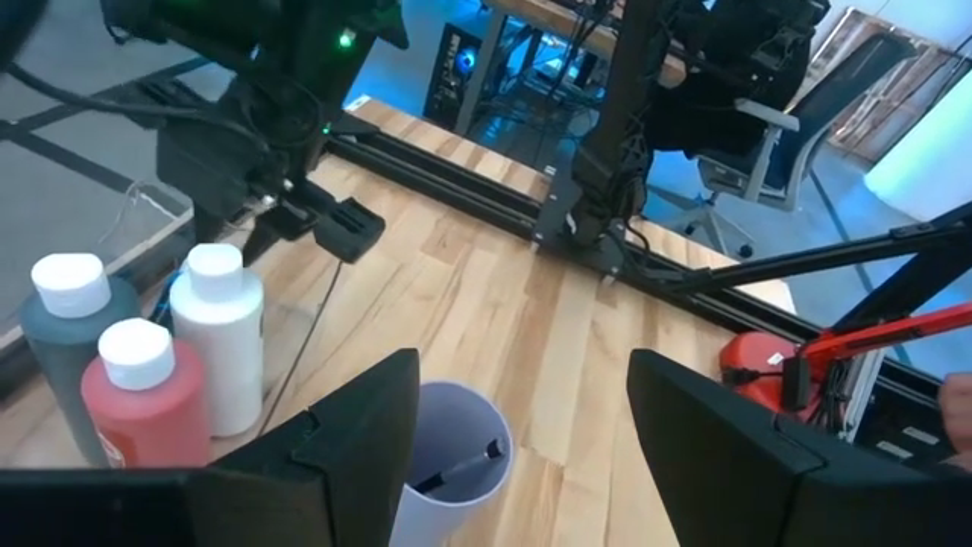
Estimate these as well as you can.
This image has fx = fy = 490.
vertical end effector jog to the purple cup in wrist frame (mm; count down as positive) ... +160
forward gap from the gripper tips along the tool axis to the white bottle near 220,335 (mm) ... 148
viewer distance to the red bottle near 145,403 (mm) ... 225
the purple cup camera distance (mm) ... 323
